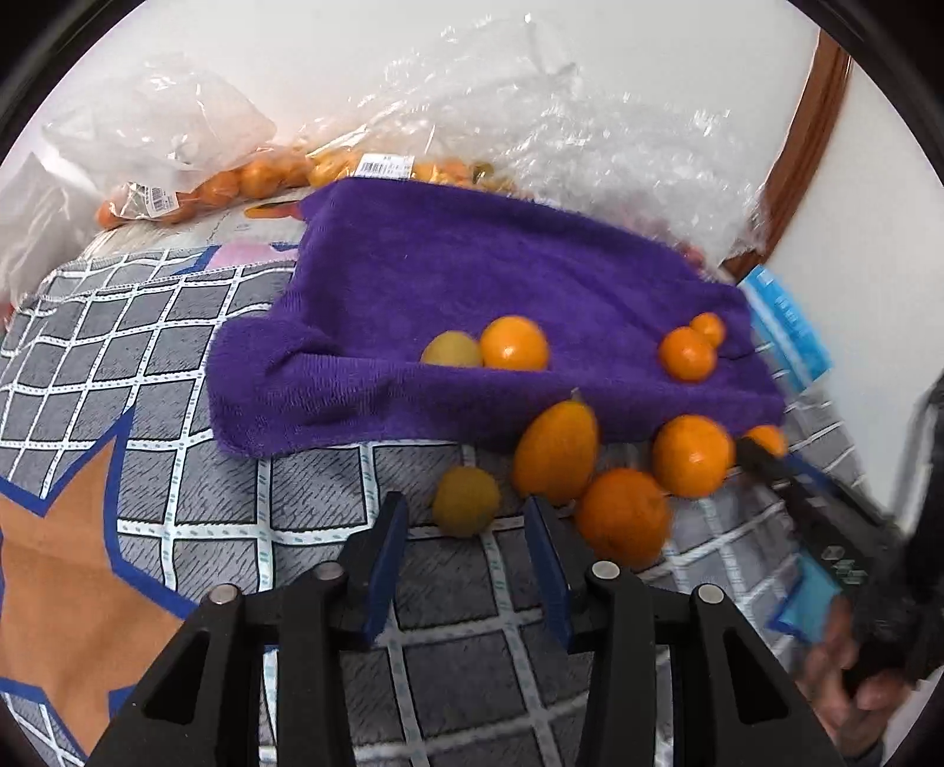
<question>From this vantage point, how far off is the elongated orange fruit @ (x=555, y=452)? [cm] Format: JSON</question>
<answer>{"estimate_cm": 12.6}</answer>
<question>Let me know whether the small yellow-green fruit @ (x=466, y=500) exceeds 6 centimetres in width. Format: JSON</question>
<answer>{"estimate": false}</answer>
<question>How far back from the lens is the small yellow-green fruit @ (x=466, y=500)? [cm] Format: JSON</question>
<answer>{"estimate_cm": 12.0}</answer>
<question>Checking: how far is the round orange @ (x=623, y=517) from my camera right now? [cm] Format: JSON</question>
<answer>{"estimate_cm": 11.6}</answer>
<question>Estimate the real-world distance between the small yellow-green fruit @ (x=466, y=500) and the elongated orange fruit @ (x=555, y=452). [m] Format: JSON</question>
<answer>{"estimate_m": 0.036}</answer>
